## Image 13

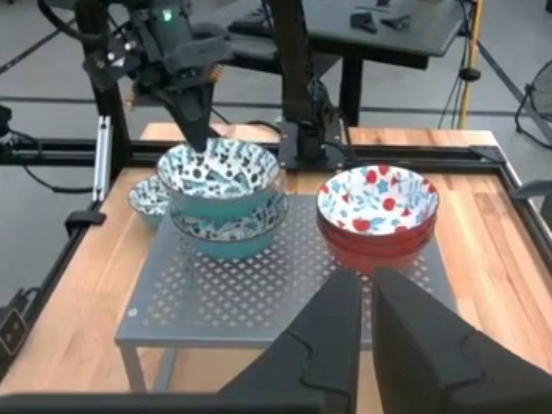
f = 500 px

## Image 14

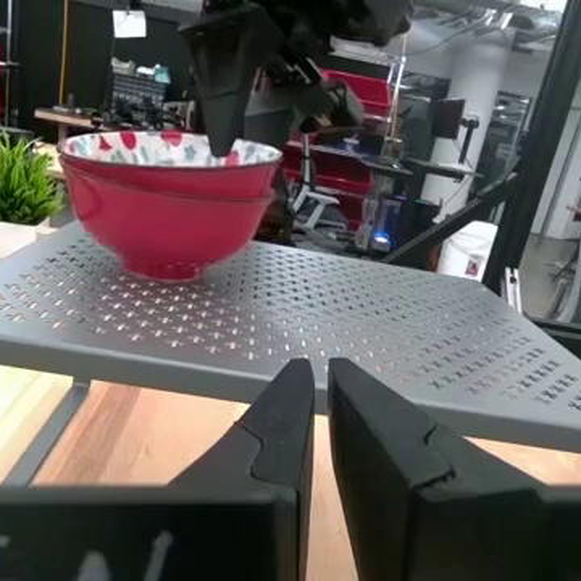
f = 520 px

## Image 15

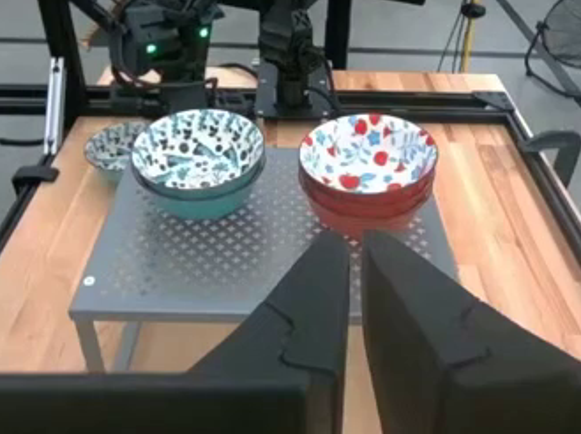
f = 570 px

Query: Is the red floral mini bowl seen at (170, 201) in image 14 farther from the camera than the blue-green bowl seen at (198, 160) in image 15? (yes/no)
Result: No
